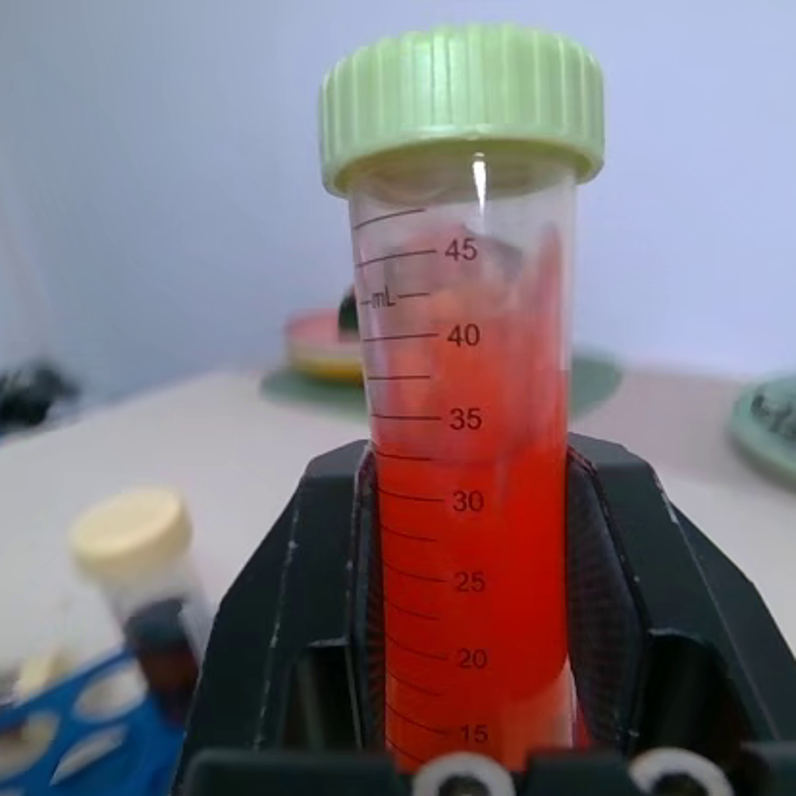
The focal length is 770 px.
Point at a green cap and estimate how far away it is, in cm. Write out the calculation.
Pixel: (451, 81)
Edge pixels: (320, 114), (601, 98)
Span in the image = √((601 - 320)² + (114 - 98)²) = 281 px
Actual span ≈ 2.8 cm
Distance from the camera = focal length × actual span / span in the image = 770 × 2.8 / 281 = 7.7 cm
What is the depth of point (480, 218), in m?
0.08
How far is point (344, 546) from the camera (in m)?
0.07
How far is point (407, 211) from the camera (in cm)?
7.7
